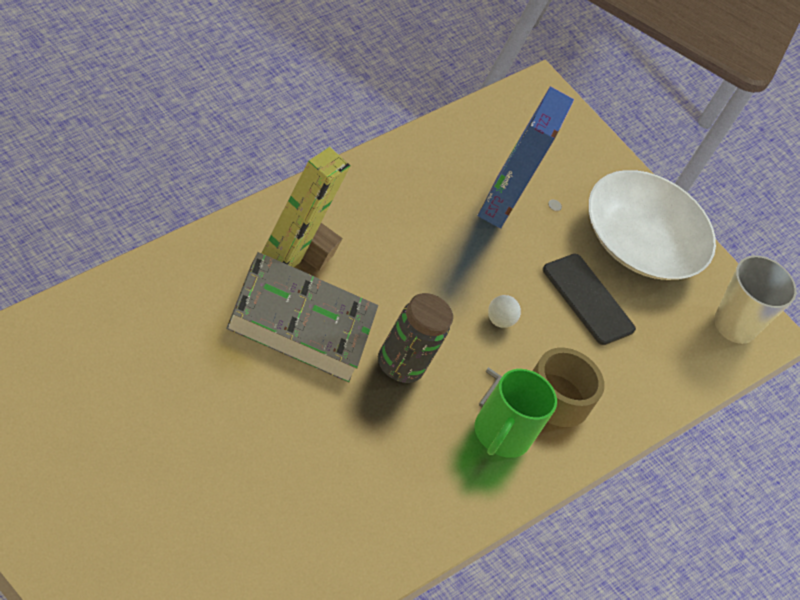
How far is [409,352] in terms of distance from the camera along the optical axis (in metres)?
3.616

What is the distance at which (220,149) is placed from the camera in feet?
16.220

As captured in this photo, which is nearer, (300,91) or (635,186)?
(635,186)

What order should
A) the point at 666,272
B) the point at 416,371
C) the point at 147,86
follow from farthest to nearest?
the point at 147,86 → the point at 666,272 → the point at 416,371

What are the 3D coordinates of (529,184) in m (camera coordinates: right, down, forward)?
(0.179, -0.160, 3.976)

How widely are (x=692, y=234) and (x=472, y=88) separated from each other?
1.327 m

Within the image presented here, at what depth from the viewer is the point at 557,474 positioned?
12.020 ft

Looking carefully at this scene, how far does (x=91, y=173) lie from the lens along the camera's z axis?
4803 millimetres

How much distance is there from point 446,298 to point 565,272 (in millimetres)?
192

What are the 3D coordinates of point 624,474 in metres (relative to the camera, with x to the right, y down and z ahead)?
(0.376, 0.292, 4.811)

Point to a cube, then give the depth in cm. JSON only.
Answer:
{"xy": [322, 247], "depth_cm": 371.0}

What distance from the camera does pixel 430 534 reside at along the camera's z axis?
352.9cm

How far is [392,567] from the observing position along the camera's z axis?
3.476 m

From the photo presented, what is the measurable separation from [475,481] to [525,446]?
0.085 m

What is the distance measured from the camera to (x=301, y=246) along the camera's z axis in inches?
144.89

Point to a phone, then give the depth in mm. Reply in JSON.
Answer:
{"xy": [589, 299], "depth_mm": 3867}

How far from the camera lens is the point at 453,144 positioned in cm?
397.2

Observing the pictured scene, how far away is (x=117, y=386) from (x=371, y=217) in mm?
499

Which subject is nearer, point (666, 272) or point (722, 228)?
point (666, 272)
